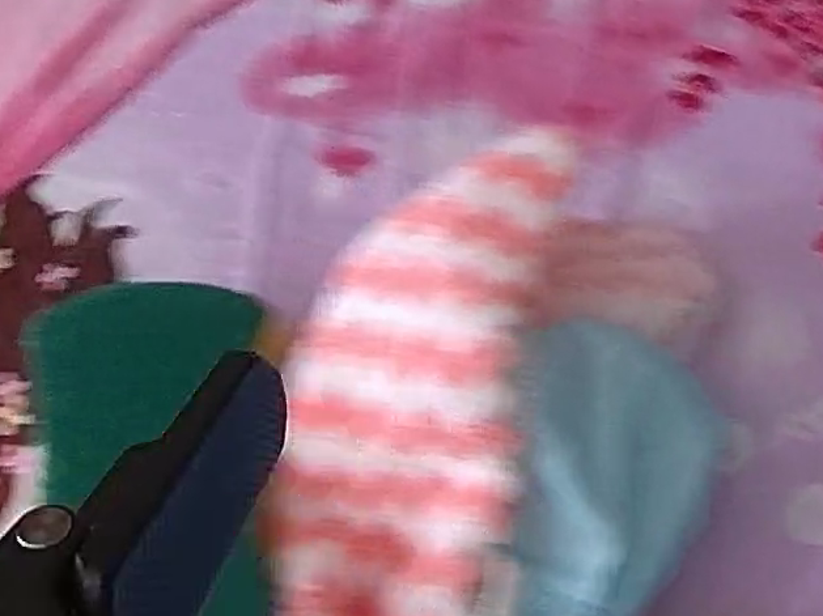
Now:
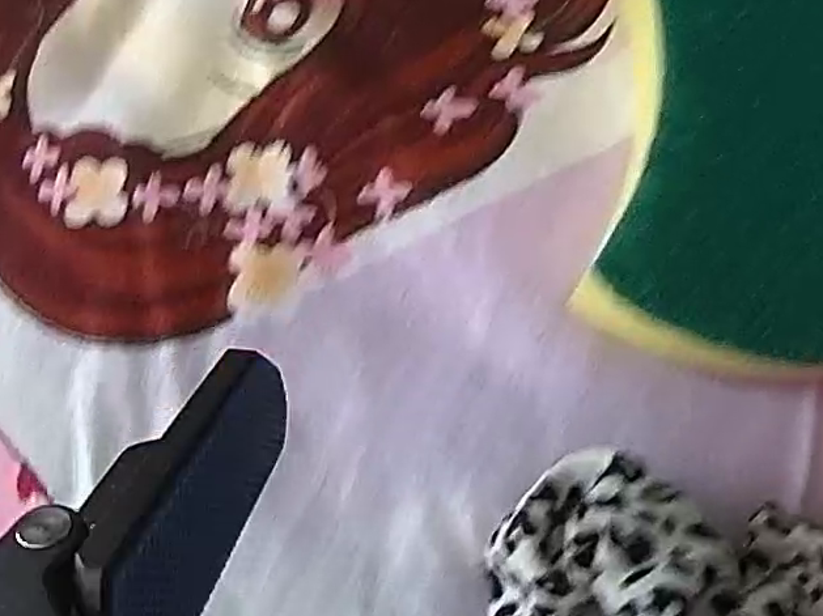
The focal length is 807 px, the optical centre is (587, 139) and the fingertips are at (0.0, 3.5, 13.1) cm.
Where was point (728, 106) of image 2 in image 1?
[86, 468]
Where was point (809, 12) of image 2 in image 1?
[132, 363]
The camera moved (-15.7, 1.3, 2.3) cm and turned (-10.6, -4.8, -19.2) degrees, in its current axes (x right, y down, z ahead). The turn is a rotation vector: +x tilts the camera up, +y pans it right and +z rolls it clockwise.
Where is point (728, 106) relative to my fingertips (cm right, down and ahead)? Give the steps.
Same point in image 1: (86, 468)
Lens distortion: too large to triangulate
Depth by eye ≈ 15.7 cm
Right of the camera = (x - centre x) · depth / focal length = (728 - 587) · 15.7 / 807 = 2.7 cm
Down from the camera = (y - centre y) · depth / focal length = (106 - 139) · 15.7 / 807 = -0.6 cm
From the fingertips = (right, down, depth) - fingertips = (2.7, -0.6, 15.7) - (0.0, 3.5, 13.1) = (2.7, -4.1, 2.6) cm
Between the fingers? no
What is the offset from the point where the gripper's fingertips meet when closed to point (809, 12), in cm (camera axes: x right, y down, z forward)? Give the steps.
Same point in image 1: (132, 363)
Lens distortion: too large to triangulate
Depth by eye ≈ 16.9 cm
Right of the camera ≈ 4.8 cm
Down from the camera ≈ -2.8 cm
From the fingertips = (right, down, depth) - fingertips = (4.8, -2.8, 16.9) - (0.0, 3.5, 13.1) = (4.8, -6.3, 3.8) cm
Between the fingers? no
